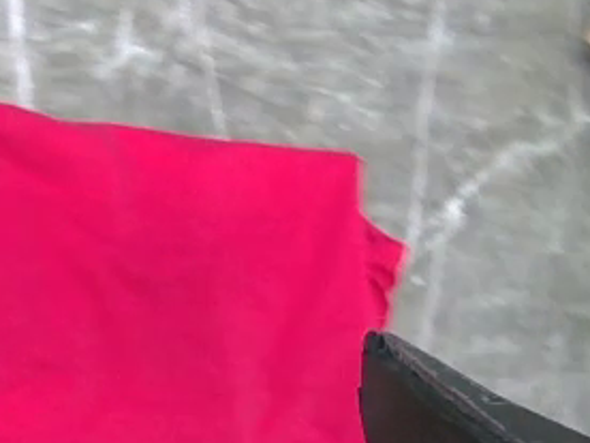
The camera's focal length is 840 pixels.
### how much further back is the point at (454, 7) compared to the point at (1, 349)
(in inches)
9.2 in.

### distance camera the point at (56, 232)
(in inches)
14.9 in.

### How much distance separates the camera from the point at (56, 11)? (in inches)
17.3 in.

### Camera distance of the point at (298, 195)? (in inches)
17.9 in.

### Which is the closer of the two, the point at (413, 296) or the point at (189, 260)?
The point at (189, 260).

